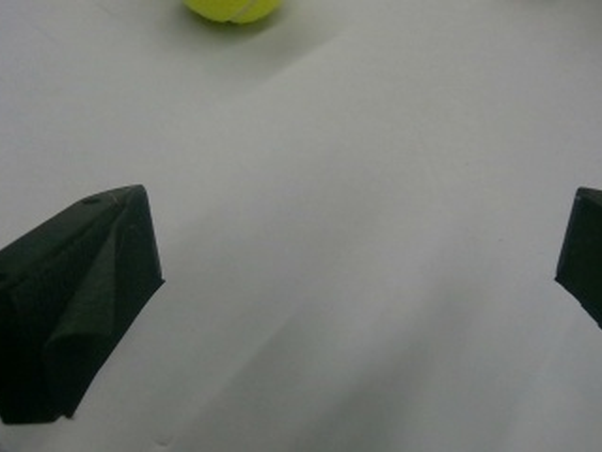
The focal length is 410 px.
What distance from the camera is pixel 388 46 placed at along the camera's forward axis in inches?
8.26

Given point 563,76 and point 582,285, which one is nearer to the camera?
point 582,285

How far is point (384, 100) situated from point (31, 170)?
0.147 meters

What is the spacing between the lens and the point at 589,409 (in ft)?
0.391

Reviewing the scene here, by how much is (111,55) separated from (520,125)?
0.193 meters

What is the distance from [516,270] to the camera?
144mm

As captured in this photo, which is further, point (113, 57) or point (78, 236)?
point (113, 57)

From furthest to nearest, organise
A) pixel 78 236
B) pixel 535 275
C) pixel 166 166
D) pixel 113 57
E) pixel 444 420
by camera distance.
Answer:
pixel 113 57 > pixel 166 166 > pixel 535 275 > pixel 444 420 > pixel 78 236

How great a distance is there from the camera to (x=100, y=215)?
2.88 inches

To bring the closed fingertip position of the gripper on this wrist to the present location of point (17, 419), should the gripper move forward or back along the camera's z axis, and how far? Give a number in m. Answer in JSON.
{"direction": "back", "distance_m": 0.043}

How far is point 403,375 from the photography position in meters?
0.125

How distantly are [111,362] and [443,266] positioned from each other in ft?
0.368

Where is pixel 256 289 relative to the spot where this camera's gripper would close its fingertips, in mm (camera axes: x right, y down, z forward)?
(-30, 26, 33)

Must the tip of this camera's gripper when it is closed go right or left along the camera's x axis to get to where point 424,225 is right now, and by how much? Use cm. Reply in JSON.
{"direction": "right", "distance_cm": 3.2}

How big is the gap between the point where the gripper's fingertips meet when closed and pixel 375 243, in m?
0.045

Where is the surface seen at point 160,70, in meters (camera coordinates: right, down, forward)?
(-0.063, -0.071, 0.192)

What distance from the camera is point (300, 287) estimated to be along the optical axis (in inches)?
5.50

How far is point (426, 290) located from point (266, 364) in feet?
0.194

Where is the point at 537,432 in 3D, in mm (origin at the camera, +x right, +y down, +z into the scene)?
(71, 63, 116)

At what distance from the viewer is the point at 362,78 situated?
196 mm

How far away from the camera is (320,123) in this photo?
179mm

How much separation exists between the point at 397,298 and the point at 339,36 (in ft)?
0.473

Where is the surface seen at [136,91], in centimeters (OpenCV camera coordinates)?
(-7.1, -5.9, 18.5)

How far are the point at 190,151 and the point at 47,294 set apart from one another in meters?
0.115

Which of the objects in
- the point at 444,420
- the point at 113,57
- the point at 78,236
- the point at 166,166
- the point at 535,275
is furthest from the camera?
the point at 113,57

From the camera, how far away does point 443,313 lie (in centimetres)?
13.6

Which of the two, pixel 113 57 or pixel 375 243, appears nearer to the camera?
pixel 375 243
